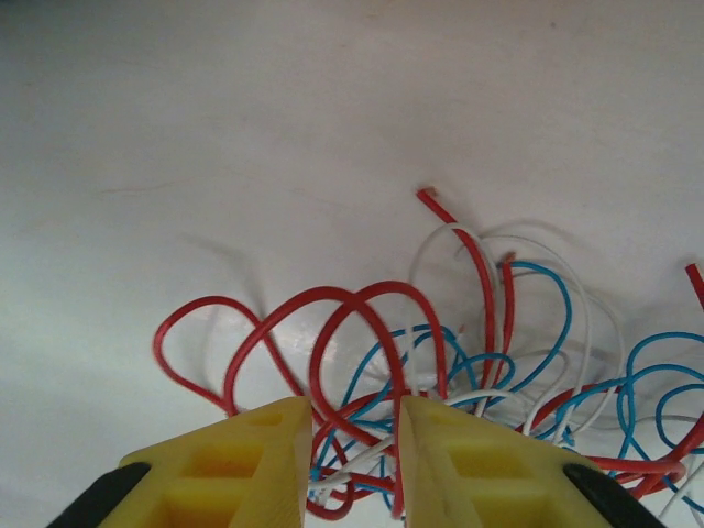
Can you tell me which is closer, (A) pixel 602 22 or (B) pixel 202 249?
(A) pixel 602 22

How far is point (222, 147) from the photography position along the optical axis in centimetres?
15.6

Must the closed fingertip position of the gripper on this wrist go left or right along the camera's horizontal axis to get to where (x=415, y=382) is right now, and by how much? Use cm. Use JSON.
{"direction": "right", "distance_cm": 2.5}

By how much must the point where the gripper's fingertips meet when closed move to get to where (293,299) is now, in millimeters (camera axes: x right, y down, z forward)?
(-21, -21, 59)

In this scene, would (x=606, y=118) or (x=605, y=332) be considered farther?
(x=605, y=332)

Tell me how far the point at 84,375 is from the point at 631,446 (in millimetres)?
237

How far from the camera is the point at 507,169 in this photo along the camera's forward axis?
148mm

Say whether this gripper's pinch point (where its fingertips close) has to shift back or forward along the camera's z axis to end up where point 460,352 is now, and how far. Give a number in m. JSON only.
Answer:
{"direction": "forward", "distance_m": 0.069}

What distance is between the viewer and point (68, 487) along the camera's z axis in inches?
8.49

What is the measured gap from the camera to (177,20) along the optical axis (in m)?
0.144

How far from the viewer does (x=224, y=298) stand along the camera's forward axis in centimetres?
17.1

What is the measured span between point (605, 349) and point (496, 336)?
0.137ft

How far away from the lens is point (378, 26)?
0.138 m

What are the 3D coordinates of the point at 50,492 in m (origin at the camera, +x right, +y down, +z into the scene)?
(-0.153, 0.116, 0.218)

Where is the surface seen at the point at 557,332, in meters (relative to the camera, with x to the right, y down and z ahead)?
(0.079, 0.026, 0.163)

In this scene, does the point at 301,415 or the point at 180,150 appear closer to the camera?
the point at 301,415

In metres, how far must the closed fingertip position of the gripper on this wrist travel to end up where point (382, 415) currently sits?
0.093

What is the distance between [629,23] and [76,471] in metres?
0.294

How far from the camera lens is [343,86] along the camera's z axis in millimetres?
145

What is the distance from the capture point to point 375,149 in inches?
5.91

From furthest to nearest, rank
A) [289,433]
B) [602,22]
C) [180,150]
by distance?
1. [180,150]
2. [602,22]
3. [289,433]

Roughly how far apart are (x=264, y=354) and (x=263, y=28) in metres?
0.122

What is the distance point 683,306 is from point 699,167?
49 mm

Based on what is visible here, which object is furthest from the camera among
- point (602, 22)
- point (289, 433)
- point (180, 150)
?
point (180, 150)

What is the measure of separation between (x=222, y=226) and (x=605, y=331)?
150 millimetres

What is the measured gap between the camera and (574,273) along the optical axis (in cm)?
15.3

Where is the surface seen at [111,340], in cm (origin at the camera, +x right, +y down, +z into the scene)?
(-10.3, 3.3, 18.6)
